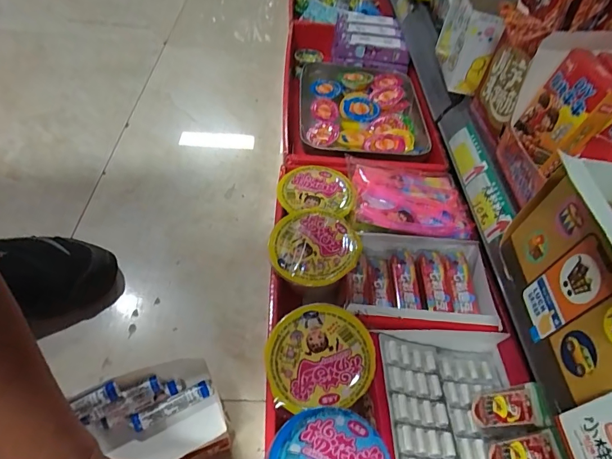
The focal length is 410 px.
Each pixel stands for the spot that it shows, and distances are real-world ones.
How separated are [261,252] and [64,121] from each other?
47.3 cm

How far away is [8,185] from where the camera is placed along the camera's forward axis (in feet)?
2.082

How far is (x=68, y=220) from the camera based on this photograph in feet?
1.886

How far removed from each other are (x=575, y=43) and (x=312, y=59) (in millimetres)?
532

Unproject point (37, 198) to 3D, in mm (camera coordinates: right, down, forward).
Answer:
(-397, -45, 609)

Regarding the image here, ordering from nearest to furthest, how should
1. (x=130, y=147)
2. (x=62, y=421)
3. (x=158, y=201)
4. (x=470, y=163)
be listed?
(x=62, y=421) → (x=470, y=163) → (x=158, y=201) → (x=130, y=147)

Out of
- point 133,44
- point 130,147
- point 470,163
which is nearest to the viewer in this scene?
point 470,163

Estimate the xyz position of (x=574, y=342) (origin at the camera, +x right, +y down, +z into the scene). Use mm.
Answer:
(168, 70, 257)

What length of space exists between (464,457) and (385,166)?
13.29 inches

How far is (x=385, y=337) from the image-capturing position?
379mm

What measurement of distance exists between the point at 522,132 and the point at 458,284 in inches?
6.55

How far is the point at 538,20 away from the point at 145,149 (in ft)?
1.963

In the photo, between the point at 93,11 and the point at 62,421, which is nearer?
the point at 62,421

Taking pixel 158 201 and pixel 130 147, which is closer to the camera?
pixel 158 201

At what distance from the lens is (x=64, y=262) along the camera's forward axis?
0.491m

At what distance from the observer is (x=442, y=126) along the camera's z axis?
568 millimetres

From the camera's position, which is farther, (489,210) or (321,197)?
(321,197)

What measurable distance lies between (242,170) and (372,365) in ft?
1.458

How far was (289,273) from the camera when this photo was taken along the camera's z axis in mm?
408

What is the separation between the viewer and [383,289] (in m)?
0.451

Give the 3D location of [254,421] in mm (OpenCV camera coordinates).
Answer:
(-53, 199, 427)

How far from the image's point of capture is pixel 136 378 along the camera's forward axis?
1.340ft

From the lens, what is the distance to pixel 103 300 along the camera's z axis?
0.498 meters
